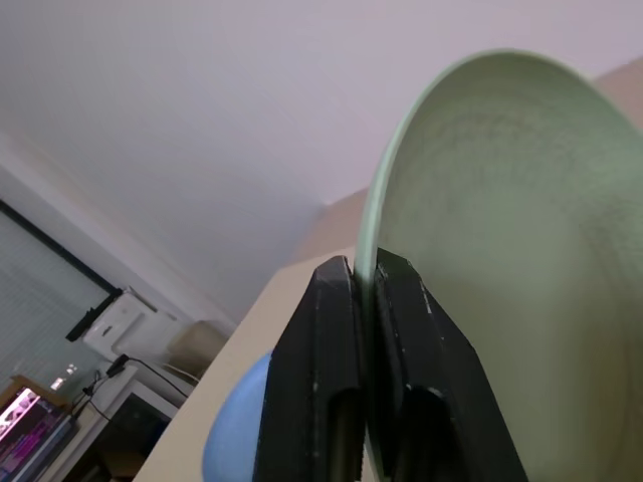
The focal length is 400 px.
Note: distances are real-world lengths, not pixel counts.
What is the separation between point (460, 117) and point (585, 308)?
0.098 meters

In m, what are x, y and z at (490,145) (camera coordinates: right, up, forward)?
(0.065, 0.036, 0.147)

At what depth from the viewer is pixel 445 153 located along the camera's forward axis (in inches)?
5.23

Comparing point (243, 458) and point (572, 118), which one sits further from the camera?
point (243, 458)

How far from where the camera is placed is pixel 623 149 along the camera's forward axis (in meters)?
0.171

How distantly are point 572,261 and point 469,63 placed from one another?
101 mm

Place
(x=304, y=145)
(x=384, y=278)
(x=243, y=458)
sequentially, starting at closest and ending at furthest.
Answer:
(x=384, y=278) < (x=243, y=458) < (x=304, y=145)

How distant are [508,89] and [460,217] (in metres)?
0.050

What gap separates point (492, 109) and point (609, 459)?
0.128 meters

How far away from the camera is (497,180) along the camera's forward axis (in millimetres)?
151

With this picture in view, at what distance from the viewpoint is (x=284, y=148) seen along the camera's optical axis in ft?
2.796

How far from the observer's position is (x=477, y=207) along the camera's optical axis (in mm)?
145

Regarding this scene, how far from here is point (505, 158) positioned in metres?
0.153

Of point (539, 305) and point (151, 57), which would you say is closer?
point (539, 305)

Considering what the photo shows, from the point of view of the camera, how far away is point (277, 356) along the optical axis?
6.6 centimetres

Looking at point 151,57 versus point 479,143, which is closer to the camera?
point 479,143

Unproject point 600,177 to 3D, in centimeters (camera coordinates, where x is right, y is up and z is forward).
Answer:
(12.7, 2.8, 17.5)

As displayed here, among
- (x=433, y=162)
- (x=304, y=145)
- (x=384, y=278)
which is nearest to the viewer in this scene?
(x=384, y=278)

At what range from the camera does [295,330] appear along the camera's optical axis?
69 millimetres

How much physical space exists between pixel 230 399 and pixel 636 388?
1.527ft

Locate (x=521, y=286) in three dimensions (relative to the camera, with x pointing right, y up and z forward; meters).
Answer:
(0.079, -0.018, 0.151)

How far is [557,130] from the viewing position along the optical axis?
0.163 m

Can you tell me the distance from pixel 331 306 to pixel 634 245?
6.91 inches
